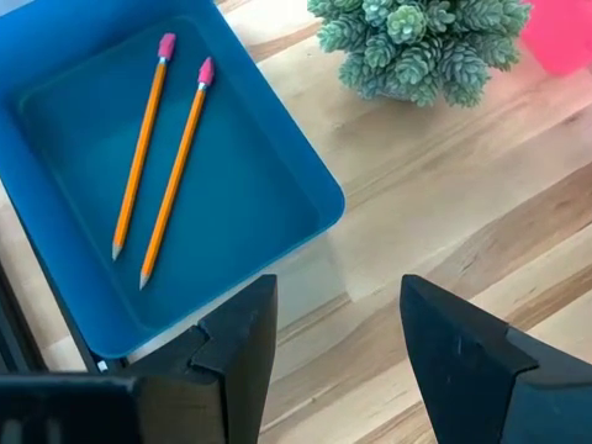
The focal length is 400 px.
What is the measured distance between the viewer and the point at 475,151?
339mm

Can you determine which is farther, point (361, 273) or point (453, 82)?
point (361, 273)

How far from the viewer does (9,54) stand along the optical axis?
0.314 m

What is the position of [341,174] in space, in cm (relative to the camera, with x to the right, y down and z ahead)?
(3.8, -4.0, 33.5)

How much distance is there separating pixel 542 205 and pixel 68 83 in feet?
1.372

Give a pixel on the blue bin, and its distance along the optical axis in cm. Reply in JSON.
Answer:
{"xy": [159, 185], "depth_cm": 33.2}

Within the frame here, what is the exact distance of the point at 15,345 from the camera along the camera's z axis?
0.294 m

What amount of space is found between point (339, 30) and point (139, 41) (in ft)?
0.651

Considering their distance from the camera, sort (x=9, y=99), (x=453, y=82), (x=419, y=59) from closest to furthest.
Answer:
(x=419, y=59), (x=453, y=82), (x=9, y=99)

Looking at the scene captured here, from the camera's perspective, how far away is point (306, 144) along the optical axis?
27.6cm

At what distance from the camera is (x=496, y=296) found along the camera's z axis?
0.314 metres

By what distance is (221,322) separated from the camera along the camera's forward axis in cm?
7.6

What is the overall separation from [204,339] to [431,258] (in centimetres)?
28.1

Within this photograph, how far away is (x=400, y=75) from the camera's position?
251 mm

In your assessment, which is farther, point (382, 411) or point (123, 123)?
point (123, 123)

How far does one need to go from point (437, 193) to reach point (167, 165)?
0.226 meters

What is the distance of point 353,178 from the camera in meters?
0.335

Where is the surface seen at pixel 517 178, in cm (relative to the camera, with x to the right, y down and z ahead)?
(18.9, -3.7, 33.4)
